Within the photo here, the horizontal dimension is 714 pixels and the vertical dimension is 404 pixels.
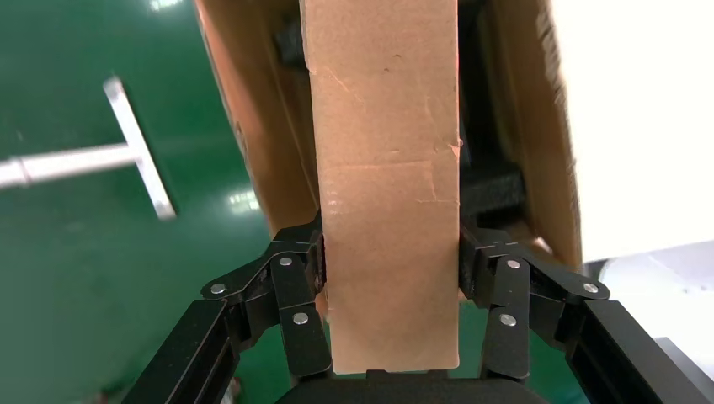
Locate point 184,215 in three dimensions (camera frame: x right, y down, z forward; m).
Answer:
(-0.675, 0.037, 1.423)

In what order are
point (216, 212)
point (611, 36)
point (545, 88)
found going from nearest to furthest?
point (545, 88) < point (611, 36) < point (216, 212)

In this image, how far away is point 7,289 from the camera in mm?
1729

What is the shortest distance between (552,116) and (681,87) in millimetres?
265

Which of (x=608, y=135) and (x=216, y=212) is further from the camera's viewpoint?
(x=216, y=212)

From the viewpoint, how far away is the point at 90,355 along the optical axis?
71.32 inches

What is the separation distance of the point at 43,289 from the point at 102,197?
66.3 cm

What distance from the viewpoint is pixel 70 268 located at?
162.4cm

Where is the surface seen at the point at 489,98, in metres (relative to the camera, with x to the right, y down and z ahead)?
(0.193, -0.158, 0.537)

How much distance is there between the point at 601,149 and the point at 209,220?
1.299 meters

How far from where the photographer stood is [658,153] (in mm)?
487

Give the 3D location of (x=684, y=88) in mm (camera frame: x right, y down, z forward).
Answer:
(407, -147, 453)

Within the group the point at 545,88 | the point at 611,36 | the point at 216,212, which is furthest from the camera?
the point at 216,212

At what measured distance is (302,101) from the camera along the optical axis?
20.00 inches

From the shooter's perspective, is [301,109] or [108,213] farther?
[108,213]

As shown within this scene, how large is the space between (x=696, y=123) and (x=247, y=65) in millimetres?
560

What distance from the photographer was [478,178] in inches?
19.23

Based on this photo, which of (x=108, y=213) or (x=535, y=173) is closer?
(x=535, y=173)

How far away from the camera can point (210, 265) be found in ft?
4.905

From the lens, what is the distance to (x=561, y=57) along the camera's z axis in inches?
11.76

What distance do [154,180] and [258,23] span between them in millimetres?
1138

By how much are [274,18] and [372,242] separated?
422 millimetres

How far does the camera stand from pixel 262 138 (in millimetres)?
389
